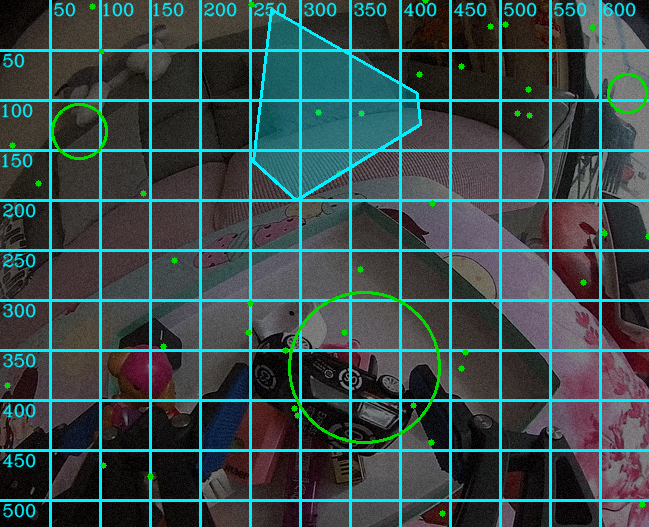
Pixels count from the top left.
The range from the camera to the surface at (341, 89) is 0.673 m.
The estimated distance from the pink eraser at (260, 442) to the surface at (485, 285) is 0.197 m.
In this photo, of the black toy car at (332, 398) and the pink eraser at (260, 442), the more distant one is the pink eraser.
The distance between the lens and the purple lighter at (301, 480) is 0.110 m.
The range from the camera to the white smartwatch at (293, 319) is 0.164 m.
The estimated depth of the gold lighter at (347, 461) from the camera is 0.108 m.
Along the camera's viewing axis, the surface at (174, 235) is 0.420 m out.
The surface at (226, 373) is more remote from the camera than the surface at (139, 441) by 0.124 m.
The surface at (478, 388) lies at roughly 0.135 m from the camera.
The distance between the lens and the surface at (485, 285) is 0.189 m.
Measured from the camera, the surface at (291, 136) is 0.646 m away.
